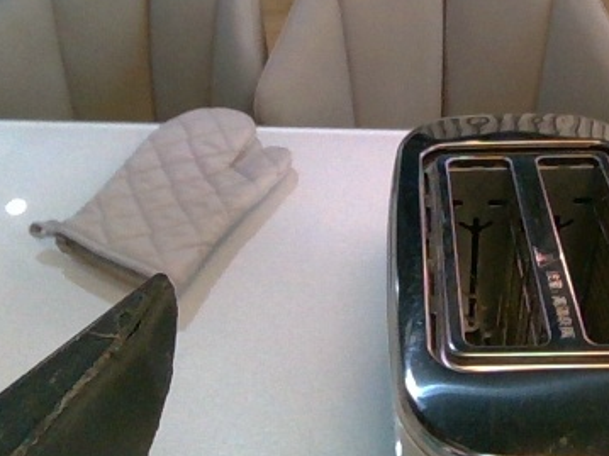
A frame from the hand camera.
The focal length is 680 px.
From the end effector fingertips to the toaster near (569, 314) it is 0.220 m.
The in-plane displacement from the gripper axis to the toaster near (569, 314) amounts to 0.069 m to the right and 0.145 m down.
